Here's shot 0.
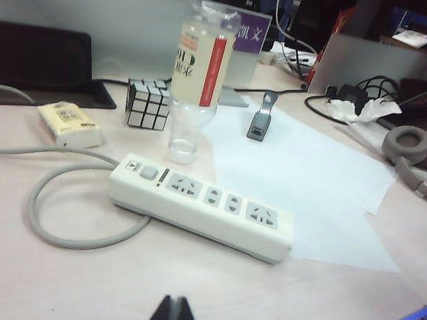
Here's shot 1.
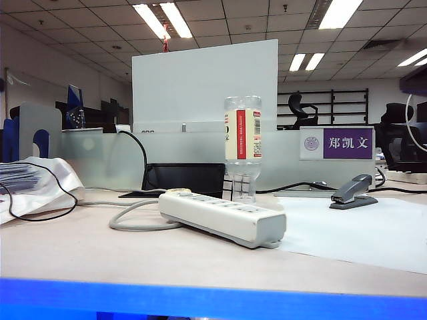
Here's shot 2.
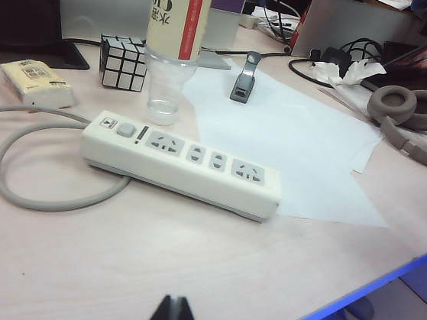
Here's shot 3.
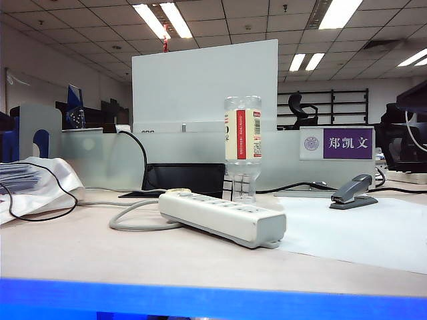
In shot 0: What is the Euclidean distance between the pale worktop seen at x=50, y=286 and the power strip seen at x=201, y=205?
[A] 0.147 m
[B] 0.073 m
[A]
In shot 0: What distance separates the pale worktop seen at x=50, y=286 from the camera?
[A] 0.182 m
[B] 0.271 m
[B]
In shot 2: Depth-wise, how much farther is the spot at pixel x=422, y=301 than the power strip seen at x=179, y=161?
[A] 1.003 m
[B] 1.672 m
[A]
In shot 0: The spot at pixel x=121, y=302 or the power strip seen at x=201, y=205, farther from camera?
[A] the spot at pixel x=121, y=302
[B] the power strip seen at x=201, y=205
[B]
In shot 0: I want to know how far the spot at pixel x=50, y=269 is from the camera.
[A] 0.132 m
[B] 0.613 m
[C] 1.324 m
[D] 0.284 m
[D]
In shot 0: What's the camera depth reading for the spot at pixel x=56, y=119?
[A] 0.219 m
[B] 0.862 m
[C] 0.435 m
[C]
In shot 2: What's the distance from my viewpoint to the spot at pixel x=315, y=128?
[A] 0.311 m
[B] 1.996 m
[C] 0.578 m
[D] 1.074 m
[C]
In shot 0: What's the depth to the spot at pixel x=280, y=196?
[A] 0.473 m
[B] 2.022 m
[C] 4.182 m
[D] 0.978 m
[A]
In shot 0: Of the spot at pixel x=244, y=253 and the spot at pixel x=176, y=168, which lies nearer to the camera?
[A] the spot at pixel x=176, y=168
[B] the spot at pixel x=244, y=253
[B]
